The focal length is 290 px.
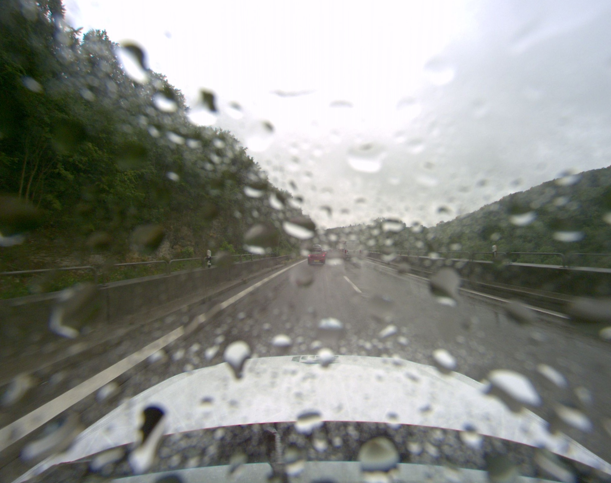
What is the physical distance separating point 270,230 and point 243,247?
14129 mm

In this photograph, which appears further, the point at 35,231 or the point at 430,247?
the point at 430,247

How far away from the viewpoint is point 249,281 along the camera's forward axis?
13.6 meters

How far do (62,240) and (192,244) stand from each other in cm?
959

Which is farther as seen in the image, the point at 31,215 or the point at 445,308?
the point at 31,215

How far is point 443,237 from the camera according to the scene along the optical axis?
26.4 m

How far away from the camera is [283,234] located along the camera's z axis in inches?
2170

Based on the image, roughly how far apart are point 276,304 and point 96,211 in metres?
19.7

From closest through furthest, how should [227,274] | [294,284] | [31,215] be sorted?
[227,274] → [294,284] → [31,215]

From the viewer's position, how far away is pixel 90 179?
76.6 ft

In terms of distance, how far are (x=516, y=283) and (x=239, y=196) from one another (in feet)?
120

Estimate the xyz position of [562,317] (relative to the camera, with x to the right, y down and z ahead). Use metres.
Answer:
(5.42, 1.58, 5.88)

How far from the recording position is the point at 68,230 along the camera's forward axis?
19.4 metres

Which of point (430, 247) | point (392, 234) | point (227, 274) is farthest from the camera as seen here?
point (392, 234)

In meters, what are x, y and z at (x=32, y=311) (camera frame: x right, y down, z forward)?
(-3.83, 0.97, 4.10)

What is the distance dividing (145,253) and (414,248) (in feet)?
163

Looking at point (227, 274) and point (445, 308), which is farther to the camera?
point (227, 274)

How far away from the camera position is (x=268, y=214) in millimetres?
55824

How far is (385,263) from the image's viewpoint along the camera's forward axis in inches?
1078

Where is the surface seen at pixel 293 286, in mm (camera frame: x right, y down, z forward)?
(-488, 1822, 11625)

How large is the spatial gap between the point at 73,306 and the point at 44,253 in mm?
18551

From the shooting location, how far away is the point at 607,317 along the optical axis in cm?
591

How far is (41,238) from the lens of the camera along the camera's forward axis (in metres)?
18.7
